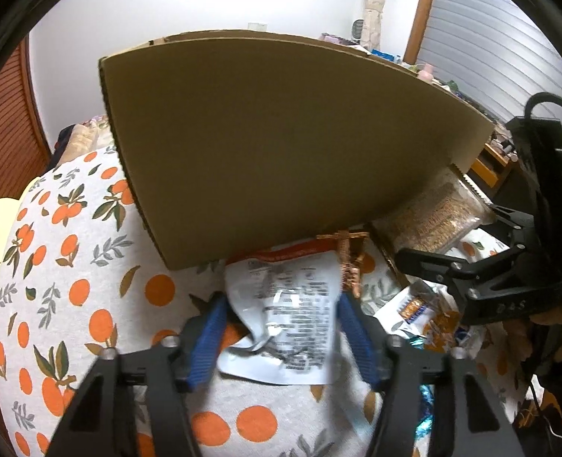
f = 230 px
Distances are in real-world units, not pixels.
dist pixel column 278, row 198 to pixel column 307, row 365: 8.7 centimetres
pixel column 362, row 388 depth from viewpoint: 9.8 centimetres
lens-to-pixel column 469, row 319 distance: 8.1 centimetres
distance from camera to pixel column 253, row 285: 11.5 centimetres
depth of pixel column 278, row 198: 11.4 centimetres
pixel column 307, row 365 depth (from camera): 10.2 centimetres
